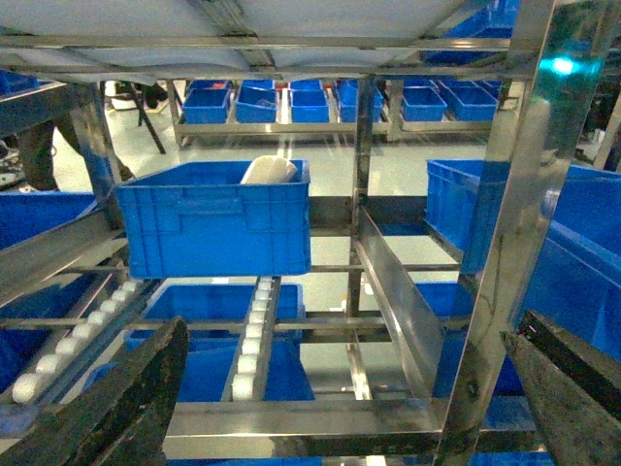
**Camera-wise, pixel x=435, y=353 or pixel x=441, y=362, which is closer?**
pixel x=441, y=362

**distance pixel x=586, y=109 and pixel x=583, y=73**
2.9 cm

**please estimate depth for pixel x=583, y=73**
21.5 cm

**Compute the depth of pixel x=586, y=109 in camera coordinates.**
23.5 cm

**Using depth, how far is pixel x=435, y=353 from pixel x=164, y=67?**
59.7 cm

